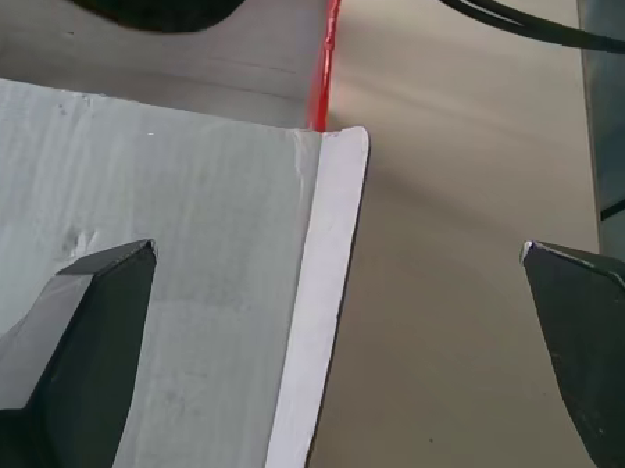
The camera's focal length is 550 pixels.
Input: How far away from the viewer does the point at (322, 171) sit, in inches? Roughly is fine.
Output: About 6 in.
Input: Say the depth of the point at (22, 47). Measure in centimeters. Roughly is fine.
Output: About 29 cm.
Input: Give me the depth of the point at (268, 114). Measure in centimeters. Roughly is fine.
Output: About 29 cm.
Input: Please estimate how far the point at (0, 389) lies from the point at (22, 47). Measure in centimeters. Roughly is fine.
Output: About 28 cm.
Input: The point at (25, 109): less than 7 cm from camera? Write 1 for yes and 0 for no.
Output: 0
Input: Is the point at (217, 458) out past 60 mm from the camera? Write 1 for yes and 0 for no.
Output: 1
